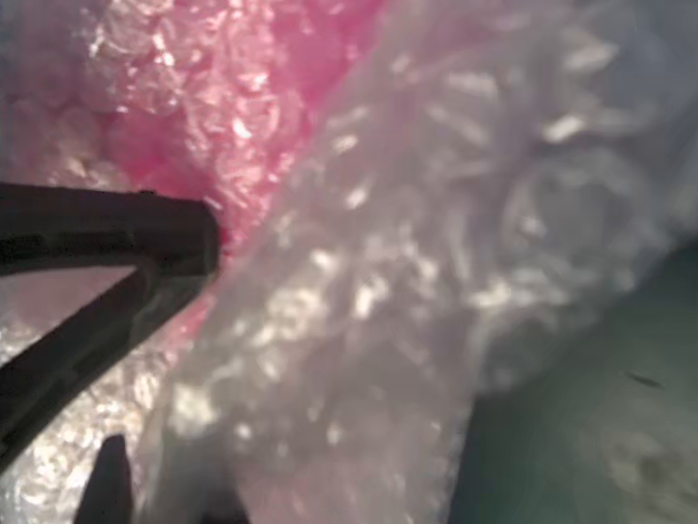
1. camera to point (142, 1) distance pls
95 mm
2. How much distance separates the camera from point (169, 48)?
99 mm
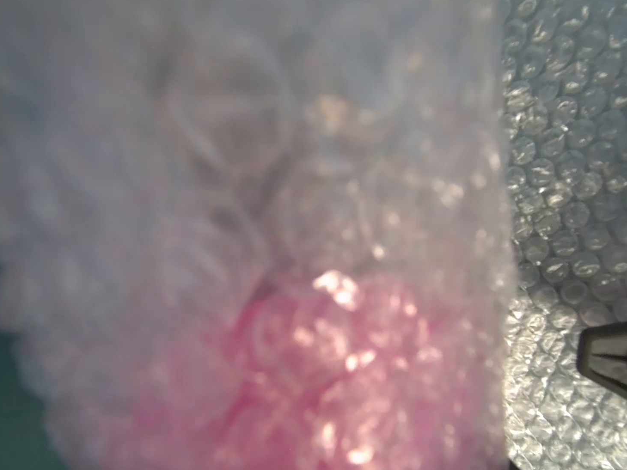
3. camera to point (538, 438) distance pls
119 mm
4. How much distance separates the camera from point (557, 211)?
110 mm
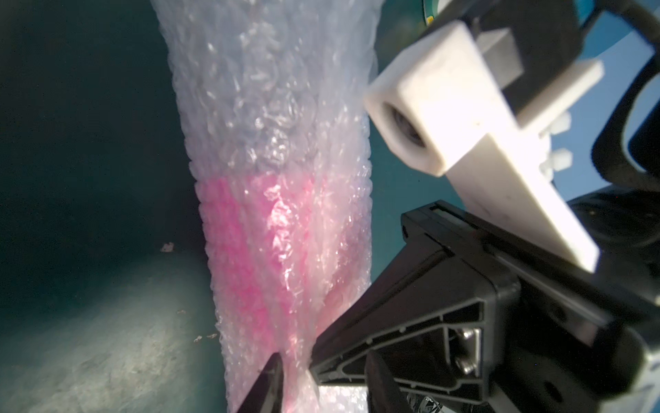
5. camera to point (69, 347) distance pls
106 mm
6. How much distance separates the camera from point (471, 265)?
89 mm
